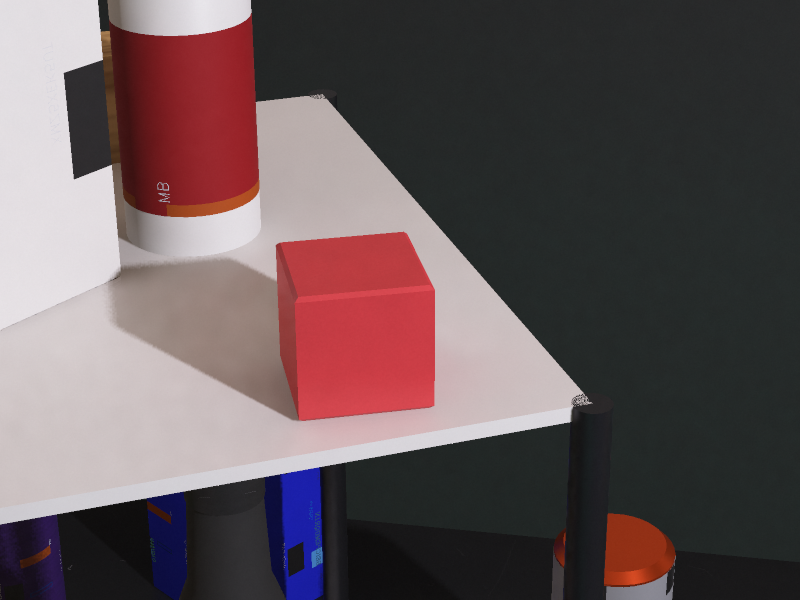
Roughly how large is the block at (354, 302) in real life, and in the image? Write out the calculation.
True span ~ 5.5 cm
Edge pixels: (349, 236), (365, 414)
Span in the image = sqrt((365 - 349)**2 + (414 - 236)**2) = 179 px
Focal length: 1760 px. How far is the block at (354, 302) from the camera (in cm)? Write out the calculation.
Depth = focal length * true span / span in the image = 1760 * 5.5 / 179 = 54.1 cm
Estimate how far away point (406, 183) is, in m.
1.277
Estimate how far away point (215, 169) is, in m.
0.599
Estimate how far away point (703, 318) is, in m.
1.282
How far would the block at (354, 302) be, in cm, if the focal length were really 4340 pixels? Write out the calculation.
Depth = focal length * true span / span in the image = 4340 * 5.5 / 179 = 133.4 cm
